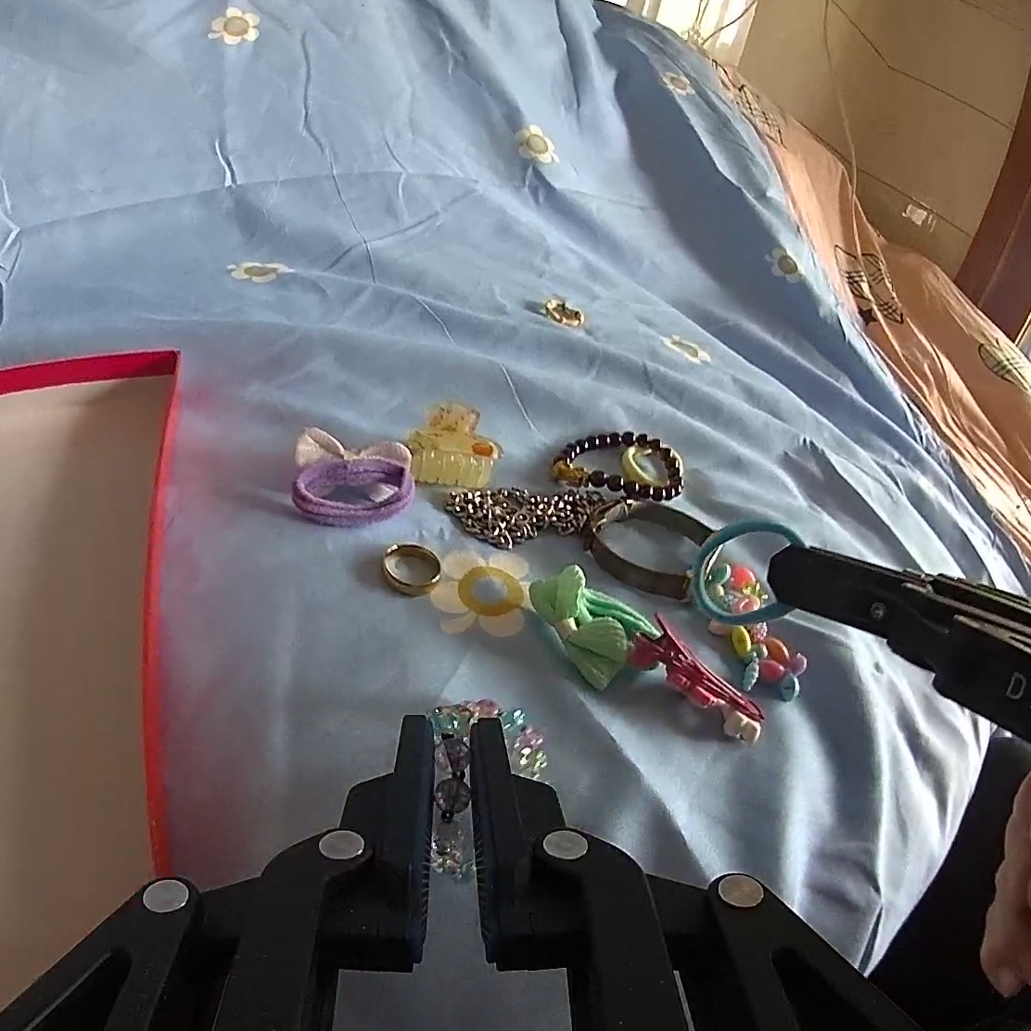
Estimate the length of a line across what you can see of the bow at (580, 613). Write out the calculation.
Real size: about 4.2 cm
Opposite edges: (546, 579), (628, 661)
Size in pixels = sqrt((628 - 546)^2 + (661 - 579)^2) = 116 px
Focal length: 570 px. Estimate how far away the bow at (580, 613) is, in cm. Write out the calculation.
Distance = focal length * real size / size in pixels = 570 * 4.2 / 116 = 20.6 cm
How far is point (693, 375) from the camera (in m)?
0.37
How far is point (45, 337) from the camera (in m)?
0.26
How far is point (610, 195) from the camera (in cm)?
49.9
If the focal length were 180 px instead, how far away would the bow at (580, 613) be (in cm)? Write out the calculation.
Distance = focal length * real size / size in pixels = 180 * 4.2 / 116 = 6.5 cm
